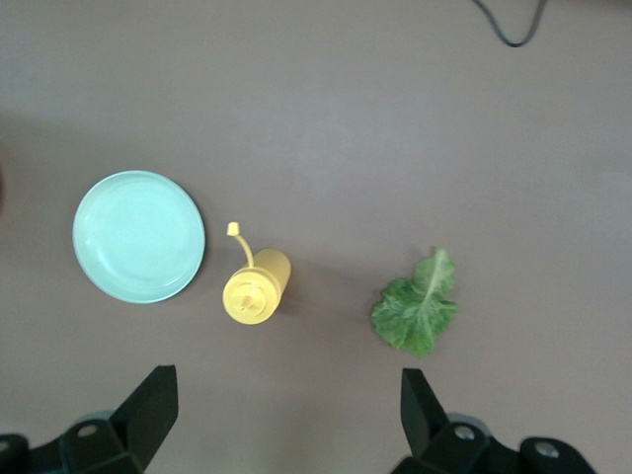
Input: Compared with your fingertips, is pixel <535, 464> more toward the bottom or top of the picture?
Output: Bottom
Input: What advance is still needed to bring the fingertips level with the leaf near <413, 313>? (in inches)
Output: Around 15.8 in
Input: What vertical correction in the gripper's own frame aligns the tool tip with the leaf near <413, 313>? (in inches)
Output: 3.9 in down
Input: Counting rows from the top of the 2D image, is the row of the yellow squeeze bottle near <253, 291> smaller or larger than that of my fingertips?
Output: Smaller
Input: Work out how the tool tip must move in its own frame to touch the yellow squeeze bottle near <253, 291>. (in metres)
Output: 0.058 m to the left, 0.028 m down, 0.254 m forward
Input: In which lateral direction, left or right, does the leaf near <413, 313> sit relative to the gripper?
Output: Right
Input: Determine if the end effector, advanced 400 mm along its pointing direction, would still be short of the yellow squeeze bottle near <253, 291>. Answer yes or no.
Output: No
